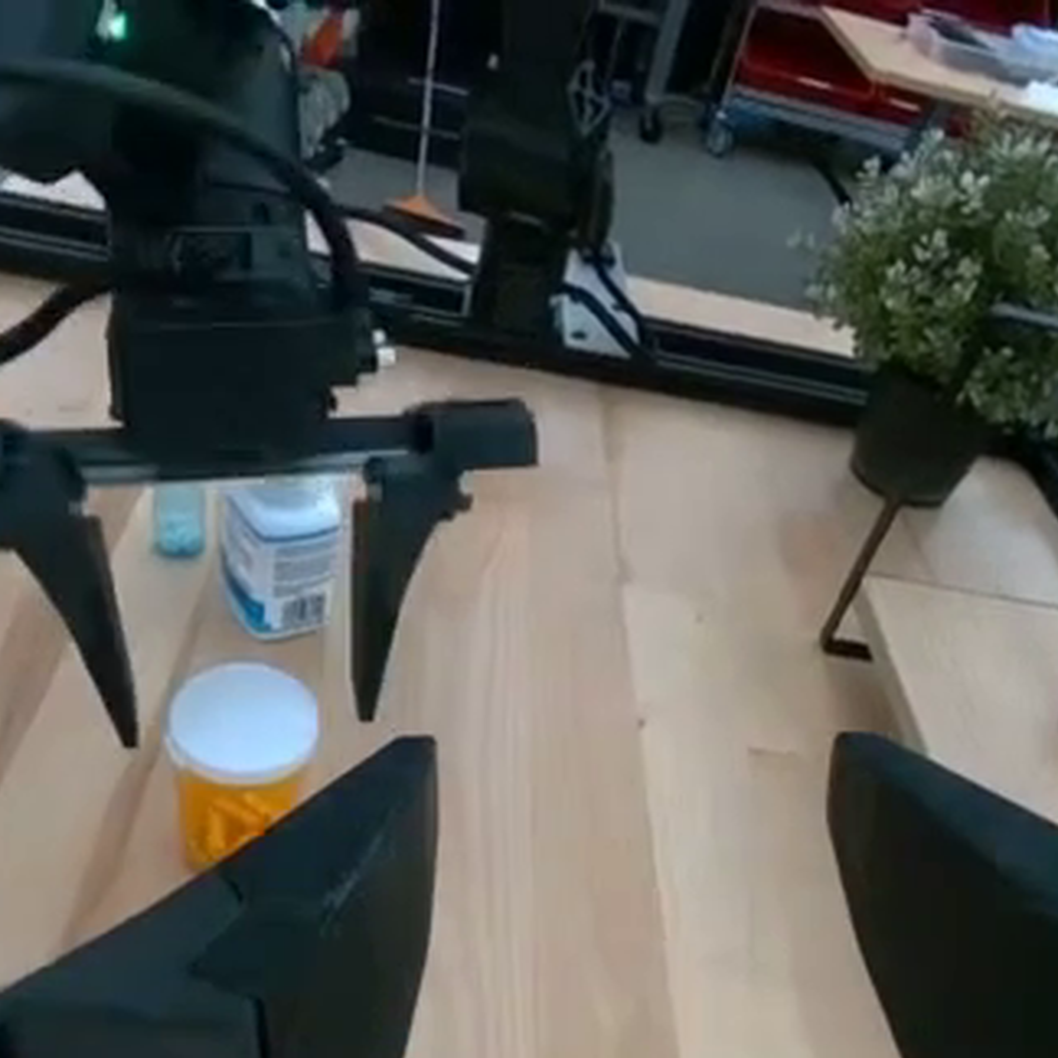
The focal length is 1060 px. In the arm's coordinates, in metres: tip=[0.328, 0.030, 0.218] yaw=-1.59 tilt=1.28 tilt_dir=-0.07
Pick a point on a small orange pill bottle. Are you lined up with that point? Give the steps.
Small orange pill bottle: at (246, 720)
Where the gripper would land if lowered vertically: below the picture
Gap right in the picture ≈ -0.069 m
Gap up in the picture ≈ 0.155 m
Picture right, in the arm's axes = (cos(yaw), sin(yaw)) = (cos(-1.59), sin(-1.59)) = (-0.019, -1.000)
Picture up, in the arm's axes = (-sin(yaw), cos(yaw)) = (1.000, -0.019)
Move = gap right · picture right + gap up · picture up = -0.069 · (-0.019, -1.000) + 0.155 · (1.000, -0.019) = (0.156, 0.066) m
New position = tip + move = (0.328, 0.030) + (0.156, 0.066) = (0.484, 0.096) m
Length of the move = √(0.156² + 0.066²) = 0.169 m
Lined up (within 0.02 m)? 0.169 ≥ 0.02, so no
